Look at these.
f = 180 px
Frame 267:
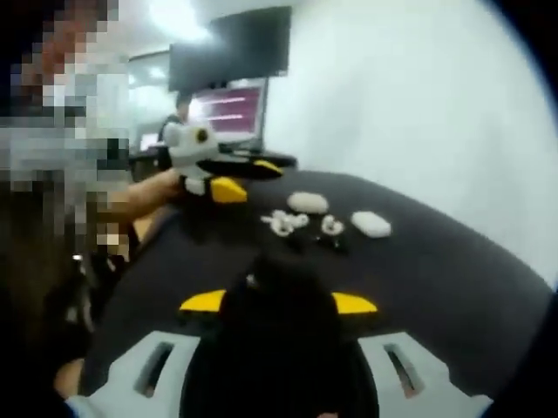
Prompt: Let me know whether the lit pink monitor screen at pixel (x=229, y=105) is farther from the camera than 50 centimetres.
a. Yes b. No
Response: a

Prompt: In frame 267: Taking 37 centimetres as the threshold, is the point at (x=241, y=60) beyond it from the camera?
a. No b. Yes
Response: b

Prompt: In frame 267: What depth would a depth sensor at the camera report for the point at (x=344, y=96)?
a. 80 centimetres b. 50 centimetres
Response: a

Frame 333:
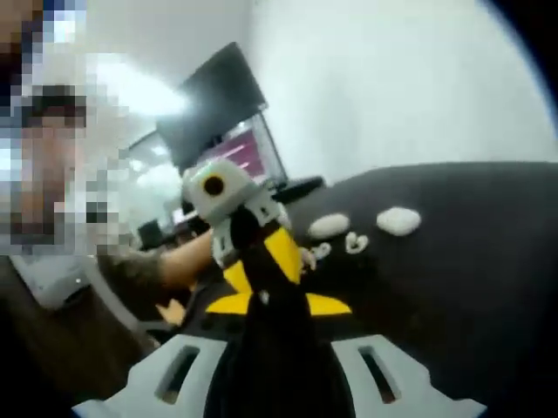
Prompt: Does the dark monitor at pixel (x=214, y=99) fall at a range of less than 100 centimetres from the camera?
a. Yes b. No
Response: a

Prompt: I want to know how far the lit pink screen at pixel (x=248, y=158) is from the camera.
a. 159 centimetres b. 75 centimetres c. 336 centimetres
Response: b

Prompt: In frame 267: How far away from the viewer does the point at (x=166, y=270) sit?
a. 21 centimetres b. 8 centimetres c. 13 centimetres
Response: c

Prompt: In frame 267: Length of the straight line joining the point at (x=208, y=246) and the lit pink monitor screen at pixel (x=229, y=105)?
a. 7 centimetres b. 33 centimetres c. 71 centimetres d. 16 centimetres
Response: c

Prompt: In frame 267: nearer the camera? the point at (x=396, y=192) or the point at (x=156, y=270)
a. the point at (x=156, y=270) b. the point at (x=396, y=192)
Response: a

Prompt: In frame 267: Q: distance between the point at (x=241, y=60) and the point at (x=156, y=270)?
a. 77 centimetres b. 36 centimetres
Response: a

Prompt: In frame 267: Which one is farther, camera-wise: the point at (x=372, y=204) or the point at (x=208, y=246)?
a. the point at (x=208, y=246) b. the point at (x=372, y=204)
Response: b

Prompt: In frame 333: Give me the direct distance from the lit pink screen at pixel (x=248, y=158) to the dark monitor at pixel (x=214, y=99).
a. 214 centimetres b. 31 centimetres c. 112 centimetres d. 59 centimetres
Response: b

